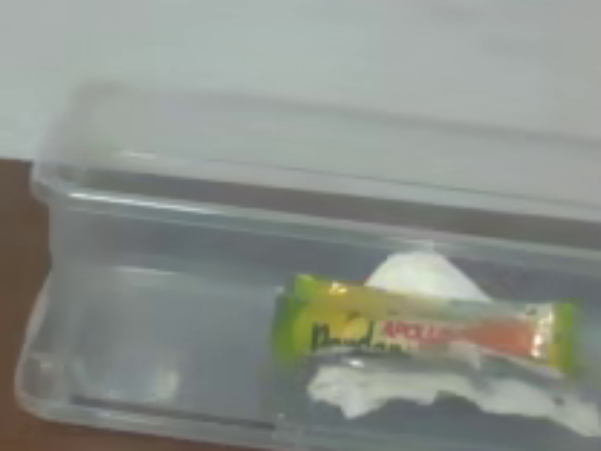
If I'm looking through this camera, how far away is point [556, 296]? 51.0 centimetres
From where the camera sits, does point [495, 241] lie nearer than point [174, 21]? yes
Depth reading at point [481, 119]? 61.7 centimetres
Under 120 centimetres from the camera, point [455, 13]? yes
